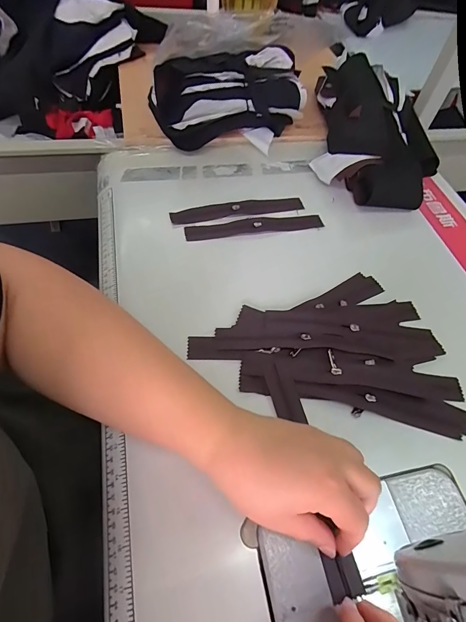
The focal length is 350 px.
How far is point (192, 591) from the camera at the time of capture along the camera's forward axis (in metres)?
0.25

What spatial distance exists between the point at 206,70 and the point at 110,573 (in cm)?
59.2

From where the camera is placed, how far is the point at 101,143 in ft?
1.70

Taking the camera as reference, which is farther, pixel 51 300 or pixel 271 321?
pixel 271 321

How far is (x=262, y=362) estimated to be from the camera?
349 millimetres

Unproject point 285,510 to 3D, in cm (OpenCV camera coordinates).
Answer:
(3.6, 13.6, 23.5)

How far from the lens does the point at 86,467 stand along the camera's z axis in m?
0.35

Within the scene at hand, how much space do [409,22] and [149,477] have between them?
1.27m

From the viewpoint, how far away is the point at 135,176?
0.50 meters

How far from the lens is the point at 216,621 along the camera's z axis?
242mm

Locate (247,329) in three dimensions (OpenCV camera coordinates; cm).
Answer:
(1.5, 2.0, 36.5)

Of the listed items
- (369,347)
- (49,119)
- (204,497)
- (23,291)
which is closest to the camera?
(23,291)

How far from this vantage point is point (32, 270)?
0.847ft

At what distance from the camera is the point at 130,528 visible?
0.27 meters

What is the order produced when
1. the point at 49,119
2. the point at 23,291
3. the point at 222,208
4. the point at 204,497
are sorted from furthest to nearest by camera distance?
the point at 49,119 → the point at 222,208 → the point at 204,497 → the point at 23,291

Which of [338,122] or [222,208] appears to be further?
[338,122]

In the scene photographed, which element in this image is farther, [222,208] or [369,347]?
[222,208]

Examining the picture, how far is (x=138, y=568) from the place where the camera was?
0.26 metres

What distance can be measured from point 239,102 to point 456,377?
0.47 metres

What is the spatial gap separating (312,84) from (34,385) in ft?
2.22

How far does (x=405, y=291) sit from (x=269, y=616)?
1.205 ft

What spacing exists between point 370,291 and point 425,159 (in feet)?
0.80

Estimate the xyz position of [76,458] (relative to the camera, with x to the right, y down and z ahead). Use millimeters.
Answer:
(-162, 153, 358)
